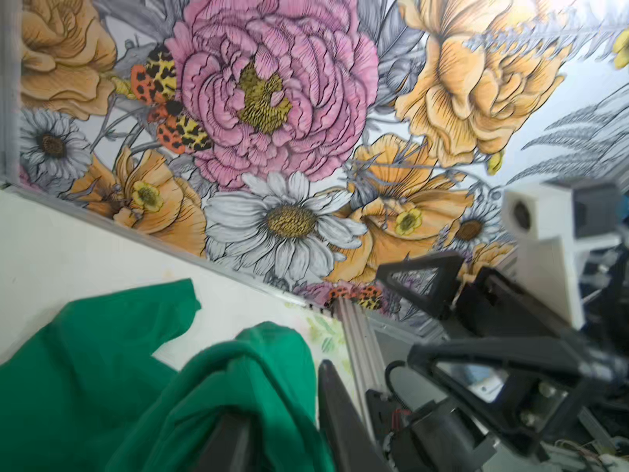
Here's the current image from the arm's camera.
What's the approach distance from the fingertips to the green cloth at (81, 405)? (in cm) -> Projected onto the approach axis, the distance from the fingertips to the green cloth at (81, 405) comes to 11.6 centimetres.
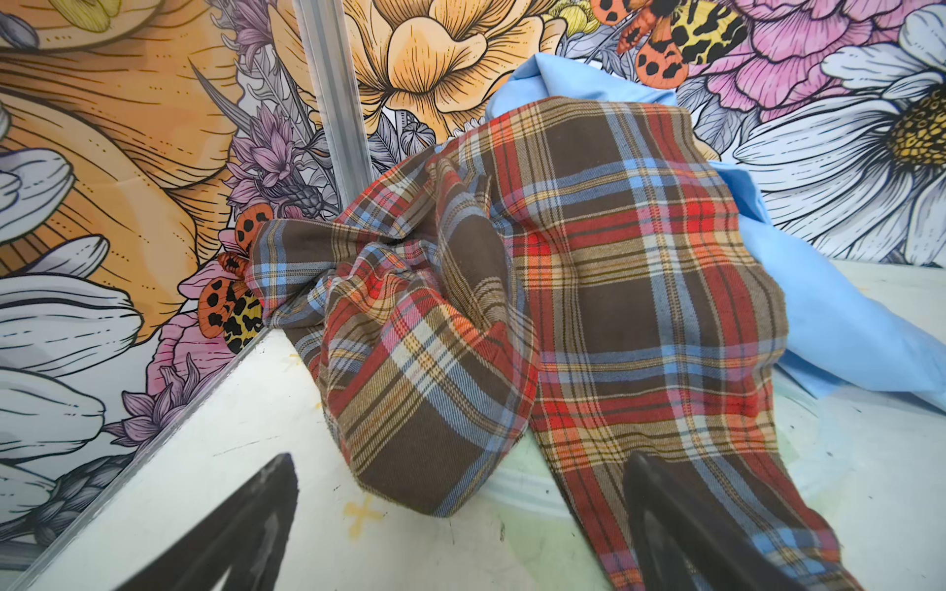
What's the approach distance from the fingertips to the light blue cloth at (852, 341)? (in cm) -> Projected onto the approach axis, the distance from the fingertips to the light blue cloth at (852, 341) comes to 10.1 centimetres.
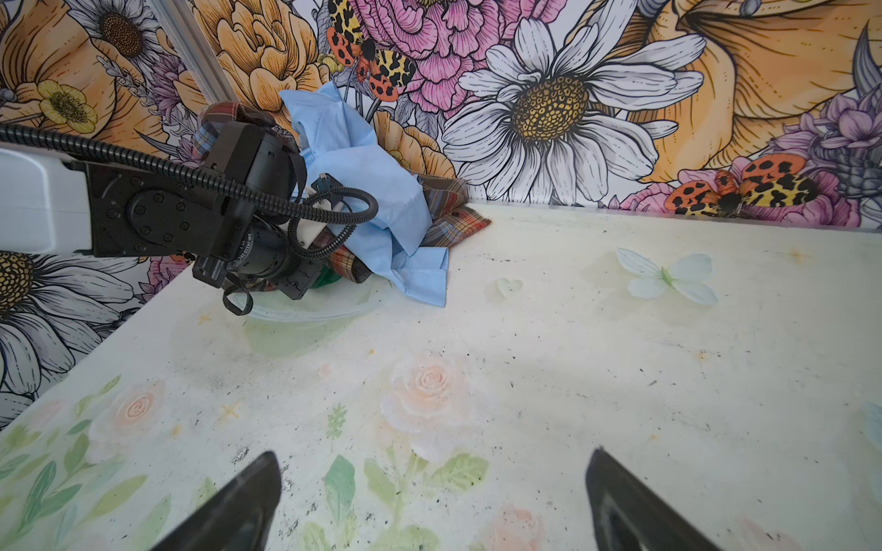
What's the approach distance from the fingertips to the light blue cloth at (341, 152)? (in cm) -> Projected onto the approach axis, the distance from the fingertips to the light blue cloth at (341, 152) comes to 42.4 centimetres.
